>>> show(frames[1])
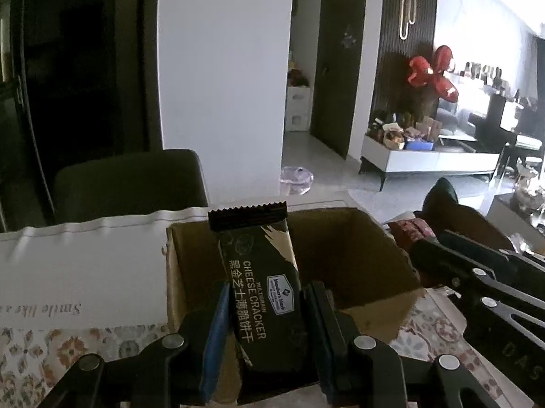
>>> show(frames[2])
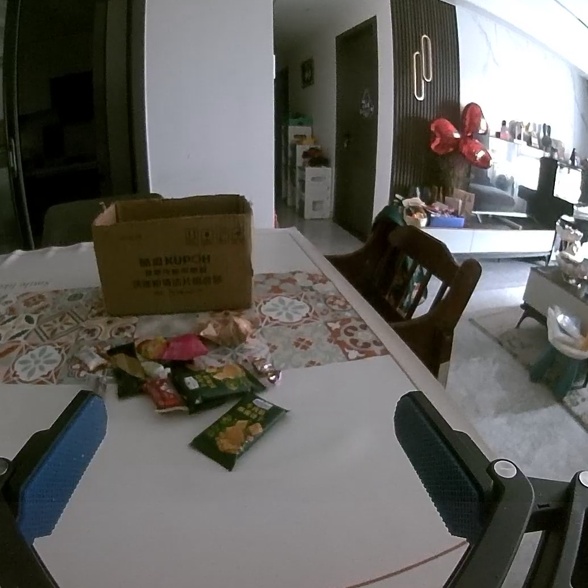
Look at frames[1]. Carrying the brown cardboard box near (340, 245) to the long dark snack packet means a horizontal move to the left in the frame.
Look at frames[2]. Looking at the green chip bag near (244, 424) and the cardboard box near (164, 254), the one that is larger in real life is the cardboard box.
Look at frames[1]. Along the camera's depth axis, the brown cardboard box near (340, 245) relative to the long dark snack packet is farther.
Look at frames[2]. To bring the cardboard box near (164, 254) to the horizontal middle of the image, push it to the right.
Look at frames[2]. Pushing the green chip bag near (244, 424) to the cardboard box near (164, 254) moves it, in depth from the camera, farther
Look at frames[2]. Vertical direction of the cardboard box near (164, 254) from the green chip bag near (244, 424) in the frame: up
